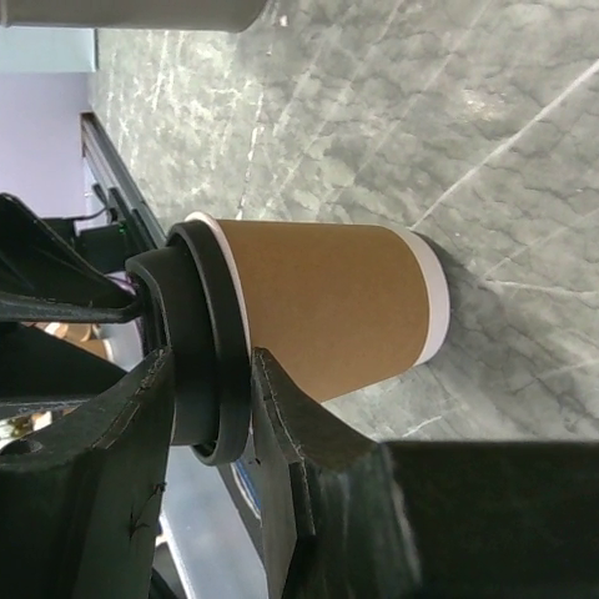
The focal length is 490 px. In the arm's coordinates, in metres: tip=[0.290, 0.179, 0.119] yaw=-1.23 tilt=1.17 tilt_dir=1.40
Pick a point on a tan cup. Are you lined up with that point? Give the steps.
Tan cup: pixel (343, 300)
Going straight down, the gripper lands at: (308, 334)
Error right in the image ~ -0.001 m
Error up in the image ~ 0.010 m
Image right, in the arm's axes = (cos(yaw), sin(yaw)) = (cos(-1.23), sin(-1.23)) = (0.334, -0.942)
Image up, in the arm's axes = (-sin(yaw), cos(yaw)) = (0.942, 0.334)
Move = error right * image right + error up * image up = -0.001 * (0.334, -0.942) + 0.010 * (0.942, 0.334) = (0.009, 0.004) m
New position = tip + move = (0.290, 0.179) + (0.009, 0.004) = (0.299, 0.183) m
Distance to move = sqrt(0.009**2 + 0.004**2) = 0.010 m
Lined up (within 0.02 m)? 0.010 < 0.02, so yes
